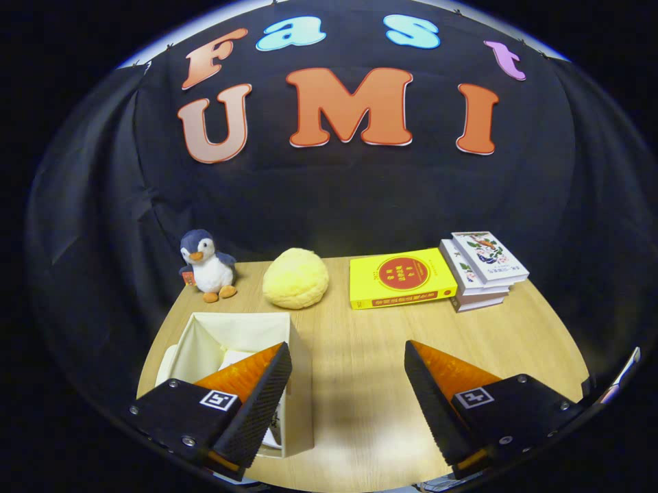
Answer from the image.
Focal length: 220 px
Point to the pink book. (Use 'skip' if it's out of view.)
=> skip
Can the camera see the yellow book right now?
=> Yes.
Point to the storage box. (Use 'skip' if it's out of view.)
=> (x=237, y=329)
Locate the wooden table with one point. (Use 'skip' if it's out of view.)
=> (x=367, y=356)
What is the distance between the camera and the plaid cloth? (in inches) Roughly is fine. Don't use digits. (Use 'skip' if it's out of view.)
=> skip
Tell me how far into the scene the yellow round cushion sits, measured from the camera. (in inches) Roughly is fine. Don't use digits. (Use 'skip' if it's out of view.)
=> Nineteen inches.
